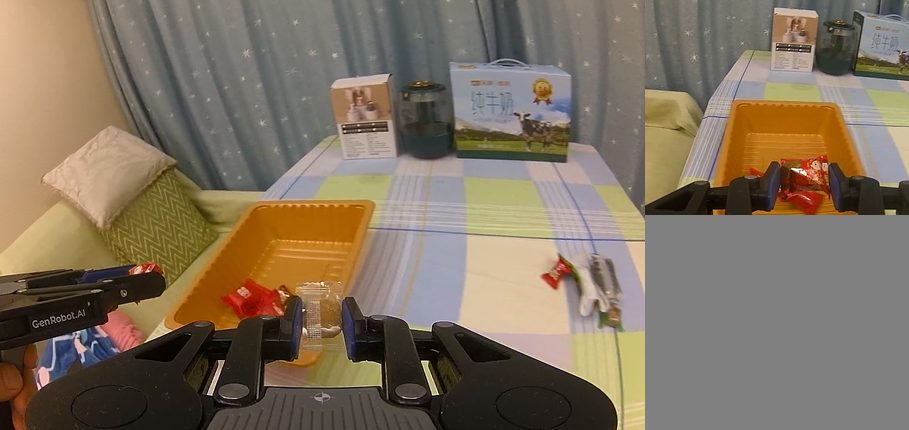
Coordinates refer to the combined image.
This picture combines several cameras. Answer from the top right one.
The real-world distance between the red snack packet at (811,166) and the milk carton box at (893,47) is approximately 681 millimetres.
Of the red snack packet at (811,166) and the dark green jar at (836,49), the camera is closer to the red snack packet.
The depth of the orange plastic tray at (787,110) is 463 millimetres.
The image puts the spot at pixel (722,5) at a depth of 856 millimetres.
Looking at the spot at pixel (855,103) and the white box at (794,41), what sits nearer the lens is the spot at pixel (855,103).
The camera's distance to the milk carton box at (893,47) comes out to 676 millimetres.
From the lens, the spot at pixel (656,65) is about 1032 millimetres away.
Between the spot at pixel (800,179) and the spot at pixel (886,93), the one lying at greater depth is the spot at pixel (886,93).
